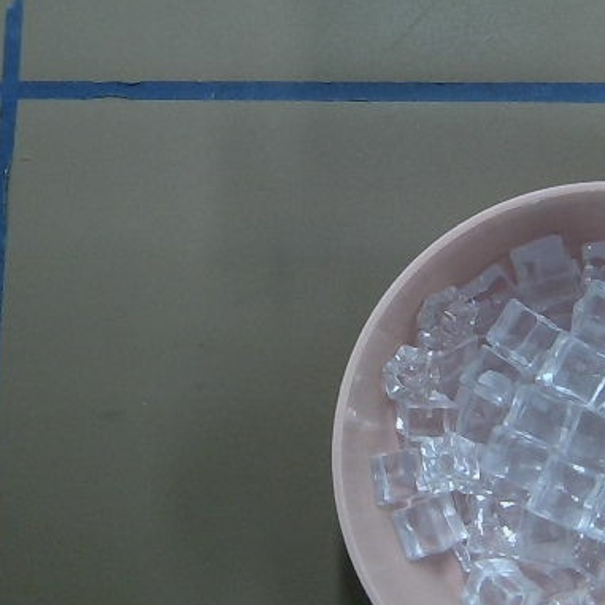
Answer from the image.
If this photo were rotated a quarter turn clockwise, which part would the ice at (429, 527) end up in, top or bottom? -> bottom
Were the photo reflected across its vertical midline, where would the ice end up, right or left? -> left
